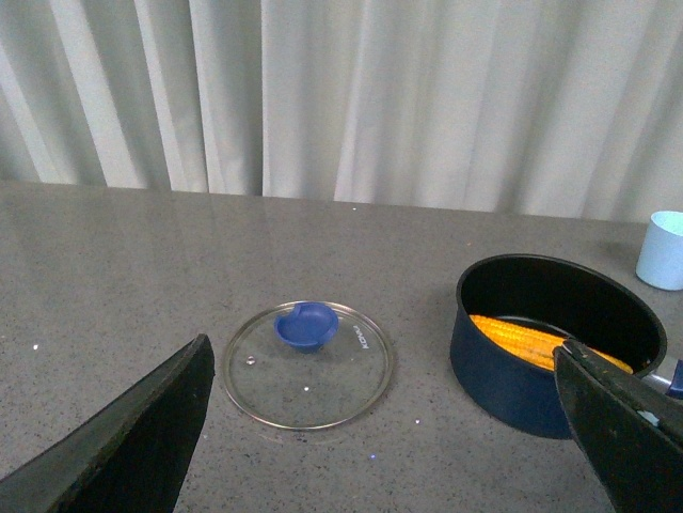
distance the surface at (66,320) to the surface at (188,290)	0.134 meters
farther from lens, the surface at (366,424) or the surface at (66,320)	The surface at (66,320)
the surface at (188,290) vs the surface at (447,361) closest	The surface at (447,361)
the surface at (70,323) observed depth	0.472 meters
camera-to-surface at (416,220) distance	0.698 meters
